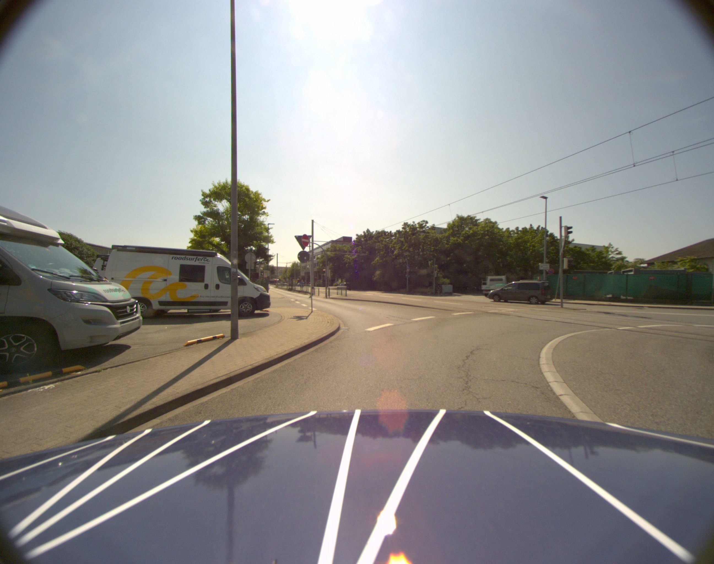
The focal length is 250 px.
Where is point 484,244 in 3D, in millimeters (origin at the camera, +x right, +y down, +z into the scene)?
(19683, -6177, 39017)

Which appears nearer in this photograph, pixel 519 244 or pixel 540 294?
pixel 540 294

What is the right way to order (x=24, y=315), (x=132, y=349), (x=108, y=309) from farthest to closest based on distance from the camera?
1. (x=132, y=349)
2. (x=108, y=309)
3. (x=24, y=315)

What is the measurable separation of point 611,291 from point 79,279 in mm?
28933

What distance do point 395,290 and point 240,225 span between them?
2526 cm

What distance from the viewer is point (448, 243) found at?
37.2 meters

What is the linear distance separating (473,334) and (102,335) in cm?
903

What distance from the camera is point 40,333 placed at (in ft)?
11.9

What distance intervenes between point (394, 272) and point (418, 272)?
4.59 meters

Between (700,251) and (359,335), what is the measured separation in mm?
47990

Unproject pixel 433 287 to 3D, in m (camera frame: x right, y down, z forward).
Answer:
(11.43, 0.36, 38.29)

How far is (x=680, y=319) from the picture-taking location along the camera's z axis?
39.3 ft

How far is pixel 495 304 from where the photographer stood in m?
19.9

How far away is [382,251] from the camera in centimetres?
4516

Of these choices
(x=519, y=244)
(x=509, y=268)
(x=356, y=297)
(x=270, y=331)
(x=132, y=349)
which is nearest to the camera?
(x=132, y=349)

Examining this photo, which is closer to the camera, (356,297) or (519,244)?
(356,297)

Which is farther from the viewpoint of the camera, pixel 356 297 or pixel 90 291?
pixel 356 297

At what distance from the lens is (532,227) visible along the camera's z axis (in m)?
45.7

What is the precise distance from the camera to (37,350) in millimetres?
3629

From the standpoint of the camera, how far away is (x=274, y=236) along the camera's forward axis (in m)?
34.5

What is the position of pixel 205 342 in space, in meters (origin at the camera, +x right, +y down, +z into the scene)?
(-3.77, 1.43, 6.17)

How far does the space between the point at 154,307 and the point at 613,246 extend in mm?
80500

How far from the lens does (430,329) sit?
9.08 meters
